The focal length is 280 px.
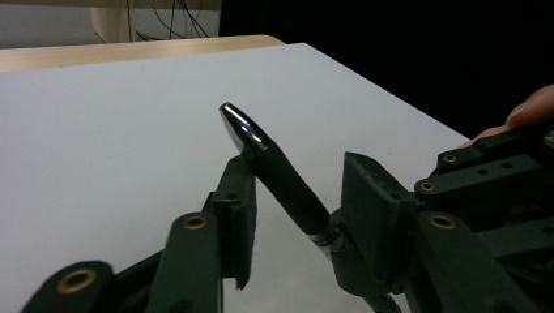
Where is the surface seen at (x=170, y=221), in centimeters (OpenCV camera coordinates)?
(-7.4, 4.5, 19.7)

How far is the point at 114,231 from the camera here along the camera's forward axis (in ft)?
0.596

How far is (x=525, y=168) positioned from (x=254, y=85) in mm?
312

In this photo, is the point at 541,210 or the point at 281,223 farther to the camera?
the point at 281,223

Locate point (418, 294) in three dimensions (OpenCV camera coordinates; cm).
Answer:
(3.4, 3.2, 6.6)

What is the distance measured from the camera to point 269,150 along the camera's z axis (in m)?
0.086

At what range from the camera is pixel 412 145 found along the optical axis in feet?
1.172

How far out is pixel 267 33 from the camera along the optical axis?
131.1 centimetres

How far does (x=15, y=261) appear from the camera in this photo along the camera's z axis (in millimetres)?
156

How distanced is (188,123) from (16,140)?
13.3cm

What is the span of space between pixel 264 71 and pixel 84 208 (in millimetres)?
301

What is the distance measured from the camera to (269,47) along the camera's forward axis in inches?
19.51

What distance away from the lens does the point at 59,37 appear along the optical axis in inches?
66.45

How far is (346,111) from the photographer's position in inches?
15.14

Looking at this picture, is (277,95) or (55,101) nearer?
(55,101)

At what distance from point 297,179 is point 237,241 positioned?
31 millimetres

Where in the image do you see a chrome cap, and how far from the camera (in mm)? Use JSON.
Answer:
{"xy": [247, 129], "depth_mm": 82}

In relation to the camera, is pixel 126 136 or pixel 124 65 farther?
pixel 124 65
